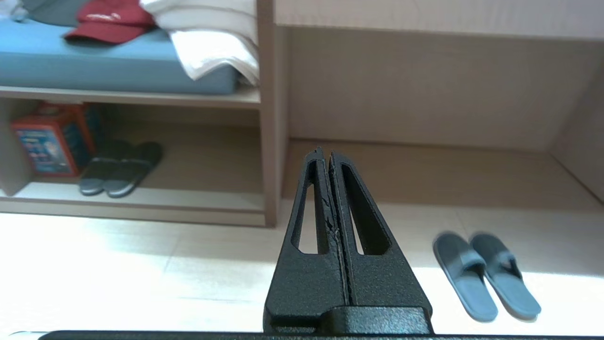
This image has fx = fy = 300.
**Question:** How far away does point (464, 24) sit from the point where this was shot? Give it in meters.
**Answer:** 0.602 m

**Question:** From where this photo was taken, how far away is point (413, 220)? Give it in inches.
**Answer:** 40.2 in

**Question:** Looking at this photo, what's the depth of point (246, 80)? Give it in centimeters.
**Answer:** 76.3 cm

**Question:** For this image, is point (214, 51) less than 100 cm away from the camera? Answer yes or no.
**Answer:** Yes

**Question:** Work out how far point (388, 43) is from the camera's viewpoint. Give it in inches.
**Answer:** 44.4 in

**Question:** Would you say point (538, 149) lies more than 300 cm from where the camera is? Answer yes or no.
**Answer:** No

